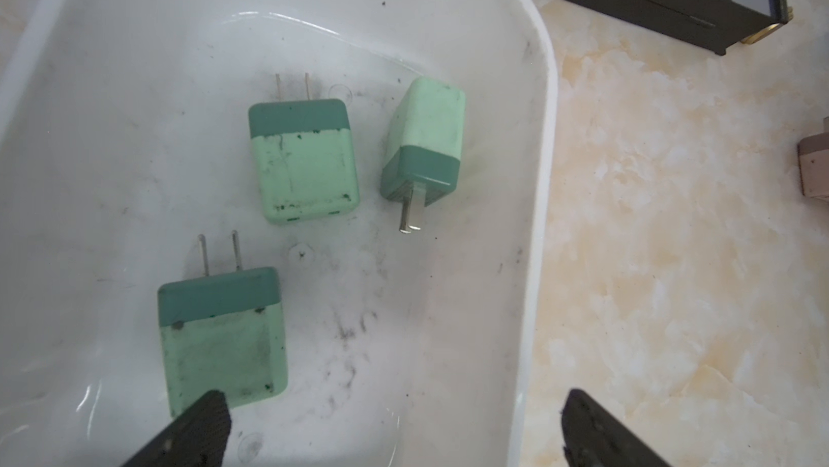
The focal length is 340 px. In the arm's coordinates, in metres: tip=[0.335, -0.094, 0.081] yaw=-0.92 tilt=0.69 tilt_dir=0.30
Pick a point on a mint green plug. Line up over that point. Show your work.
Mint green plug: at (423, 153)
Where the gripper would land: (359, 359)
Error right in the picture ~ 0.018 m
Error up in the picture ~ 0.082 m
Picture right, in the arm's axes = (cos(yaw), sin(yaw)) = (cos(-0.92), sin(-0.92)) = (0.606, -0.796)
Picture up, in the arm's axes = (-sin(yaw), cos(yaw)) = (0.796, 0.606)
Move = error right * picture right + error up * picture up = 0.018 * (0.606, -0.796) + 0.082 * (0.796, 0.606) = (0.076, 0.035) m
New position = tip + move = (0.335, -0.094) + (0.076, 0.035) = (0.411, -0.059) m
Distance to move = sqrt(0.076**2 + 0.035**2) = 0.084 m
Lined up already (within 0.02 m)? 0.084 >= 0.02, so no
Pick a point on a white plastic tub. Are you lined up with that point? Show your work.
White plastic tub: at (108, 164)
Where the gripper would land: (359, 359)
Error right in the picture ~ -0.097 m
Error up in the picture ~ 0.074 m
Picture right, in the arm's axes = (cos(yaw), sin(yaw)) = (cos(-0.92), sin(-0.92)) = (0.606, -0.796)
Picture up, in the arm's axes = (-sin(yaw), cos(yaw)) = (0.796, 0.606)
Move = error right * picture right + error up * picture up = -0.097 * (0.606, -0.796) + 0.074 * (0.796, 0.606) = (0.000, 0.122) m
New position = tip + move = (0.335, -0.094) + (0.000, 0.122) = (0.335, 0.028) m
Distance to move = sqrt(0.000**2 + 0.122**2) = 0.122 m
Lined up (within 0.02 m)? 0.122 >= 0.02, so no
